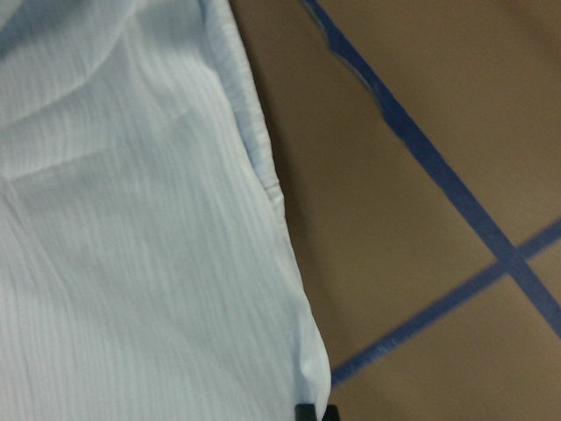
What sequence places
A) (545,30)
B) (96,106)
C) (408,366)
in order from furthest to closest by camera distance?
(408,366), (96,106), (545,30)

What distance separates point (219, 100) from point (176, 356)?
13.2cm

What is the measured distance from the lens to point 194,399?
0.685 feet

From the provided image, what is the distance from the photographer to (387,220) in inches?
8.15

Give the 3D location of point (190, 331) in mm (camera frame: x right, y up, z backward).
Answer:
(-47, -63, -209)

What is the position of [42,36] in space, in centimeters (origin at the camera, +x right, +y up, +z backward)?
(-11.4, 8.2, -19.2)

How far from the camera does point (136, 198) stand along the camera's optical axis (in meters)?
0.207

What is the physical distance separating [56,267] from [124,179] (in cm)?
6.4

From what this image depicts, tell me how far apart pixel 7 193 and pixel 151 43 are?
11.1cm

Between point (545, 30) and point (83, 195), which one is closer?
point (545, 30)

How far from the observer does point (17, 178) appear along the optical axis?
0.210 m

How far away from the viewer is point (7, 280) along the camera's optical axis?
8.81 inches

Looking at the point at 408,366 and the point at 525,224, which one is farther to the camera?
the point at 408,366

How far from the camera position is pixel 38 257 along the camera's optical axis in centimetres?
21.9

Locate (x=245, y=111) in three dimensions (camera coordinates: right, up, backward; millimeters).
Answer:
(-17, 46, -192)

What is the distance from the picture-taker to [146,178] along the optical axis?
0.203 meters

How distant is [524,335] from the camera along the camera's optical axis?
0.221 m

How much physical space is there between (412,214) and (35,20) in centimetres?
20.4

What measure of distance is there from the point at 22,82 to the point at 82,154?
44 millimetres

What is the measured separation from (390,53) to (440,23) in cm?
2.4

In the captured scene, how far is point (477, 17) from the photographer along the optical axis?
0.575ft

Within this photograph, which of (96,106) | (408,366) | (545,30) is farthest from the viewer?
(408,366)

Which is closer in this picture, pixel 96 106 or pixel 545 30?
pixel 545 30
